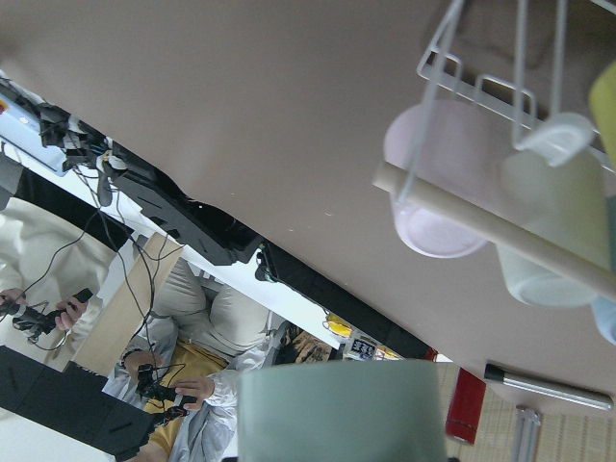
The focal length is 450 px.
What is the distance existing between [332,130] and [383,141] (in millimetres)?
56

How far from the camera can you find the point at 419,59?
1.198 ft

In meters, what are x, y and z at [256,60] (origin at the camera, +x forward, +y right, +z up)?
(0.434, -0.050, 0.168)

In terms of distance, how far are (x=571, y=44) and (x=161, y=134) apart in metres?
0.491

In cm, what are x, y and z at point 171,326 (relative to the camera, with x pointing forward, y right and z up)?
(180.3, -55.0, -37.5)

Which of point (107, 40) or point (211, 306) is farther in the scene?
point (211, 306)

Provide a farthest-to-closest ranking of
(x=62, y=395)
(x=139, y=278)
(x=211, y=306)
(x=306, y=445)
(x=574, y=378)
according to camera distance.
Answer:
(x=211, y=306) → (x=139, y=278) → (x=62, y=395) → (x=574, y=378) → (x=306, y=445)

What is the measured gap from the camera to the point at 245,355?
180.3 centimetres

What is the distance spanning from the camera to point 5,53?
59.0 cm

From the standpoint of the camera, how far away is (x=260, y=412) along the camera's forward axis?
122 millimetres

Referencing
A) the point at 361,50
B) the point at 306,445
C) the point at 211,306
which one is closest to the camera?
the point at 306,445

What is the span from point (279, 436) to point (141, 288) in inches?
48.18

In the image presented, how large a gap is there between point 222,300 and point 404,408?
64.95 inches

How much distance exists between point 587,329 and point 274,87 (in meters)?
0.532

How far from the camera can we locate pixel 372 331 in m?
0.862

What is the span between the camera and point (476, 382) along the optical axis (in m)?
1.001

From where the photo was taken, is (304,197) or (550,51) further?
(304,197)

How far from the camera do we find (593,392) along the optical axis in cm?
77.9

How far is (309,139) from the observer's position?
19.88 inches

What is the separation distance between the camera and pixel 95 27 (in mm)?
480

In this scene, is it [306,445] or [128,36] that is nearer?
[306,445]

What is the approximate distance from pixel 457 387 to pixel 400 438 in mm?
1001

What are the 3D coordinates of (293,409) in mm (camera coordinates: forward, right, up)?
(117, -4, -46)
